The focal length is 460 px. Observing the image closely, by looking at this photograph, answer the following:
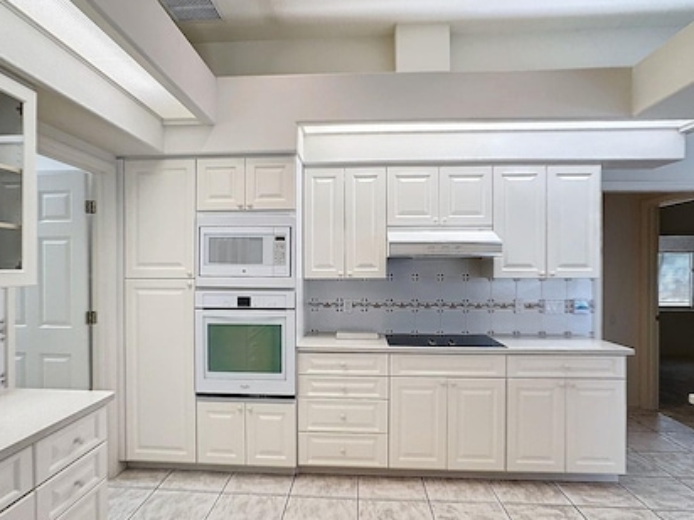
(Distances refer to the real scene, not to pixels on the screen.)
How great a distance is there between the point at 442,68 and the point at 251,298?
2.02 meters

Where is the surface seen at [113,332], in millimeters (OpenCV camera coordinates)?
(-1615, 501, 3054)

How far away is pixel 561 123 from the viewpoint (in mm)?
3073

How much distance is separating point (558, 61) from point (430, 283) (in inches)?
72.8

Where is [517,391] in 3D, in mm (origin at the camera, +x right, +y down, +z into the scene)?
(1129, 878, 3082)

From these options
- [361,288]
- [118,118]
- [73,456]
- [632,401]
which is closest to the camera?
[73,456]

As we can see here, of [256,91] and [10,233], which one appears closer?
[10,233]

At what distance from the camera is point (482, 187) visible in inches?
133

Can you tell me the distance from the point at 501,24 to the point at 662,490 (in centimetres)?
327

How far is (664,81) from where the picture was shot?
2548 millimetres

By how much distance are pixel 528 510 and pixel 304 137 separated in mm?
2819

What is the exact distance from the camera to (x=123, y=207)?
3.11m

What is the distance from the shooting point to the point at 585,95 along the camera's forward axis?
9.28 feet

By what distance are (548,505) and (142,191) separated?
130 inches

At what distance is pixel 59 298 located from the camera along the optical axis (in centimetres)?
299

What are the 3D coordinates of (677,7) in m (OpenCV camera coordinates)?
(2.12, -1.62, 3.07)

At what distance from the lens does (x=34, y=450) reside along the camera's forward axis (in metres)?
1.42

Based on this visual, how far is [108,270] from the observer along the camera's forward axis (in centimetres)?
307

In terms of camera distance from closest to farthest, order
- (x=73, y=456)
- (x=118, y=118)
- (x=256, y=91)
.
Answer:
(x=73, y=456) < (x=118, y=118) < (x=256, y=91)

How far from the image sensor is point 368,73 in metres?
3.14

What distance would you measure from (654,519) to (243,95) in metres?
3.53

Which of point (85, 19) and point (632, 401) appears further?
point (632, 401)
